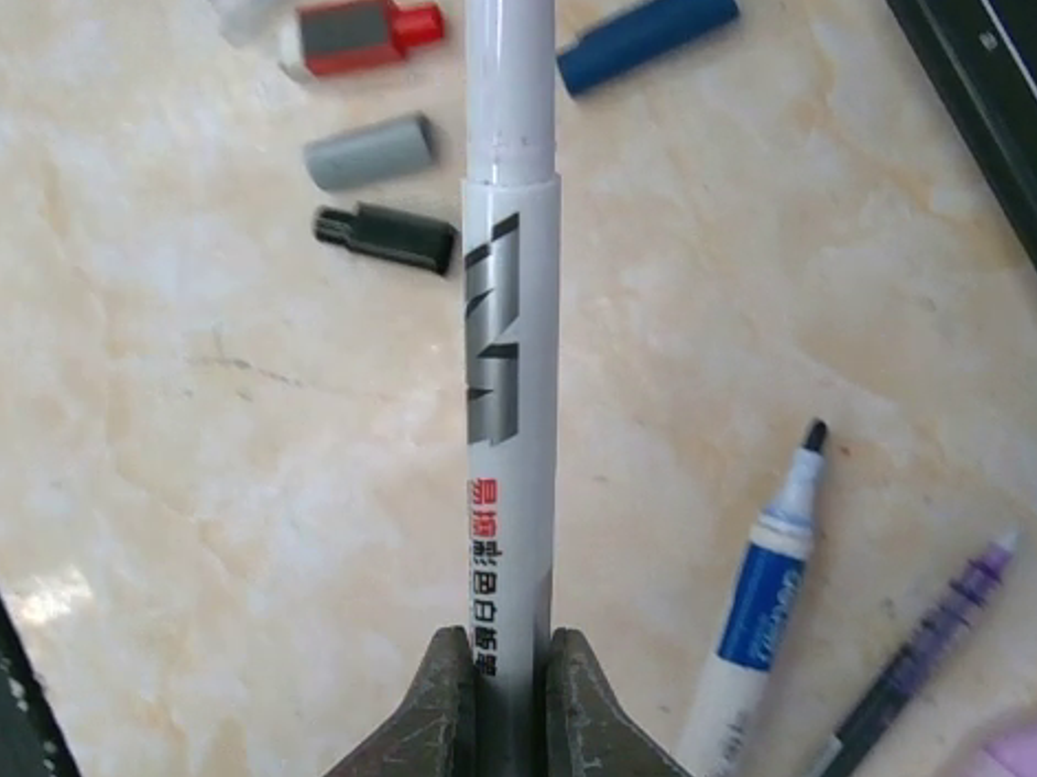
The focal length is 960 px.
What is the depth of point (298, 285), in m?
0.244
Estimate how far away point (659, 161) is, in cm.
22.6
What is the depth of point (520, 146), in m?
0.091
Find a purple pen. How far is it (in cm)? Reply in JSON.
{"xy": [945, 624], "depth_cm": 21.8}
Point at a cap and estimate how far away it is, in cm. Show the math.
Location: (368, 155)
Edges: (306, 171), (432, 137)
Size in the image = √((432 - 306)² + (171 - 137)²) = 131 px
Actual size ≈ 3.2 cm
Depth = focal length · actual size / size in the image = 960 · 3.2 / 131 = 23.5 cm
